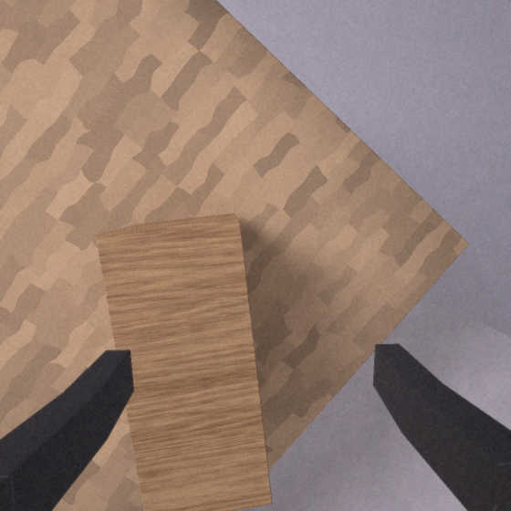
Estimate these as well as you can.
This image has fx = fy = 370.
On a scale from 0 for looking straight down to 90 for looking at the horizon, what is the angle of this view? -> around 10°
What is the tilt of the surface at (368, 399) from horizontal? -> around 90°
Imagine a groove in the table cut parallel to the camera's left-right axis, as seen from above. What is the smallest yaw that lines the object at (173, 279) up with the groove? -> around 84°
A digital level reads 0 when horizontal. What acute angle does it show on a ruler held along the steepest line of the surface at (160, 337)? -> around 0°
